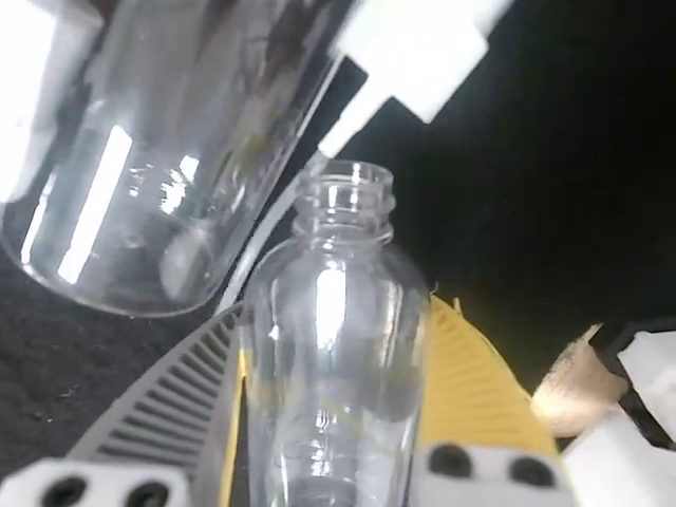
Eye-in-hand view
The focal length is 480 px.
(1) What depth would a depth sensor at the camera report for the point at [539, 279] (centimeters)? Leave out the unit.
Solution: 12.8
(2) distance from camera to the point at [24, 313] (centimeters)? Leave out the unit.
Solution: 13.9
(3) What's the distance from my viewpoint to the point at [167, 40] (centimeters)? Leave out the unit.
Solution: 10.5
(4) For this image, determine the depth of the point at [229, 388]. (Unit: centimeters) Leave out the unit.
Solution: 12.0
